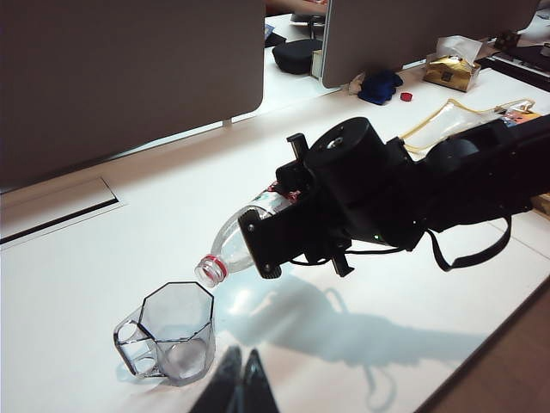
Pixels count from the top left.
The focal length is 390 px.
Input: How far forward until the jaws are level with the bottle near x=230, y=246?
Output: 0.283m.
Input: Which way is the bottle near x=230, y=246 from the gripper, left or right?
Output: Left.
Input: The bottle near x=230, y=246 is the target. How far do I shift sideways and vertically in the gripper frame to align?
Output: Left: 0.049m; down: 0.162m.
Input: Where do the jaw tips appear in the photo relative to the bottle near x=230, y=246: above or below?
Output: Below.
